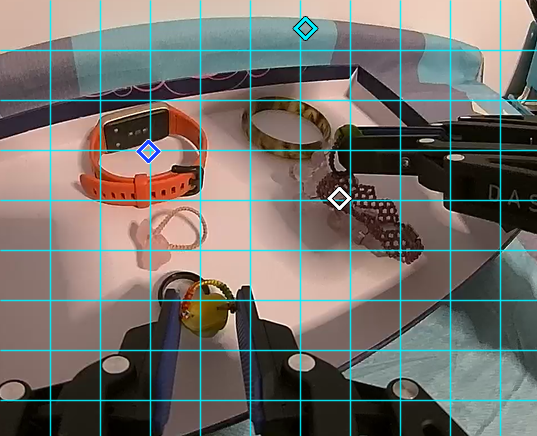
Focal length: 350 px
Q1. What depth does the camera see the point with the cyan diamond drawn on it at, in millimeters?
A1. around 301mm

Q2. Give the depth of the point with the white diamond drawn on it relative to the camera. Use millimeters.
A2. around 179mm

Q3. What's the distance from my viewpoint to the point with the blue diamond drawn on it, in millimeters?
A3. around 194mm

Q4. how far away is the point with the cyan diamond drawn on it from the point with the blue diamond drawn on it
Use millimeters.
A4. around 213mm

